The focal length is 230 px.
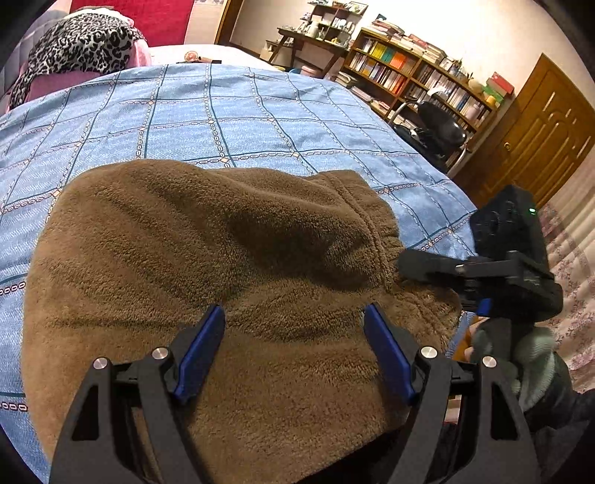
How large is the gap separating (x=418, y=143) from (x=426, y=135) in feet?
0.289

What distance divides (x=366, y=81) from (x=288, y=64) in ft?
5.037

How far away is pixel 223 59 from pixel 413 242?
192.0cm

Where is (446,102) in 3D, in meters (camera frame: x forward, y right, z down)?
(1.399, 1.352, -1.273)

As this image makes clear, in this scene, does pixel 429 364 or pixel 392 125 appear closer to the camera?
pixel 429 364

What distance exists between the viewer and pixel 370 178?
16.48 inches

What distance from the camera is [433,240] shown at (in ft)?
1.165

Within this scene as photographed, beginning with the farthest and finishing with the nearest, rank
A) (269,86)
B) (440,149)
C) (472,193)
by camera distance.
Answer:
(472,193) → (440,149) → (269,86)

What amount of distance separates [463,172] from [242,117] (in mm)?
2244

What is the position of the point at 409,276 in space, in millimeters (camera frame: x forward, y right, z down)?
(175, 97, 26)

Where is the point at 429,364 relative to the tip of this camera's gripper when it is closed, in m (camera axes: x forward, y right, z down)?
(-0.067, 0.048, 0.008)

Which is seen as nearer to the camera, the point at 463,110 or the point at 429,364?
the point at 429,364

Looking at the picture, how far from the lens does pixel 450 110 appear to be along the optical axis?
143.5 cm

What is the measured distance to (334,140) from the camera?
0.471 meters

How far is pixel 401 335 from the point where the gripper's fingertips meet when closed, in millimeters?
65

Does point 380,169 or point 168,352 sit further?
point 380,169

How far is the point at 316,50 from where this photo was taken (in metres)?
2.361

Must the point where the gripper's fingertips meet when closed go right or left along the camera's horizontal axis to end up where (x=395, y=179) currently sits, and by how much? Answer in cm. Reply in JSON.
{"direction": "right", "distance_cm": 22.3}

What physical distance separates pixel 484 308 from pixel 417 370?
17.3cm

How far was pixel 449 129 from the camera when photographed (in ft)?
4.229

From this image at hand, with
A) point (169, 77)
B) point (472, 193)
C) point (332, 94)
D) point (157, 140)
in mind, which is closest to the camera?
point (157, 140)

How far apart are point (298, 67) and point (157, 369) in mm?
3813

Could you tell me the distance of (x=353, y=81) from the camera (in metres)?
2.025

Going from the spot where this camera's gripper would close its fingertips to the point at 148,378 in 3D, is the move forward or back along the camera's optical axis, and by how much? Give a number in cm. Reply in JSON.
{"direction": "back", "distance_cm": 7.5}

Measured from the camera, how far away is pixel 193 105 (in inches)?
15.37

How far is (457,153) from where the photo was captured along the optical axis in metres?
1.466

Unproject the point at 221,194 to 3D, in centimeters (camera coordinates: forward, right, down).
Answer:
(13.0, -4.4, -3.0)
